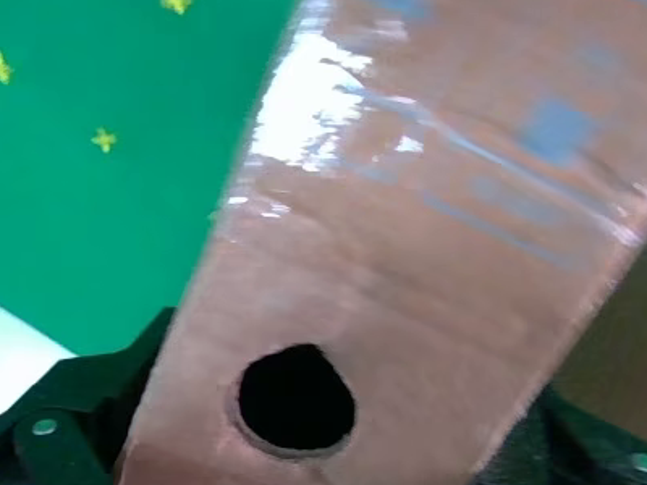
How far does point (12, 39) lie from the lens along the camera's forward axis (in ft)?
1.105

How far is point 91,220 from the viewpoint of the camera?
367mm

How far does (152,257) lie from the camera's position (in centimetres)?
37.1

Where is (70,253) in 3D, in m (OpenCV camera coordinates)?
(-0.139, 0.006, 0.376)

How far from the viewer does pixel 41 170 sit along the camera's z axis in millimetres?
360

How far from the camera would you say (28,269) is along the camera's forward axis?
1.259ft

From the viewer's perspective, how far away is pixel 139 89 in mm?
338

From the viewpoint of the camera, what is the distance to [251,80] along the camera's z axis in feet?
1.085

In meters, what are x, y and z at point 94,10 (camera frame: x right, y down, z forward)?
(-0.106, -0.107, 0.327)

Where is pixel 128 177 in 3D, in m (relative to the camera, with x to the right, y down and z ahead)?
(-0.100, -0.033, 0.355)

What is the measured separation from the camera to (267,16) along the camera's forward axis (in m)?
0.320

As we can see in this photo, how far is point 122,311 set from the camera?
15.21 inches
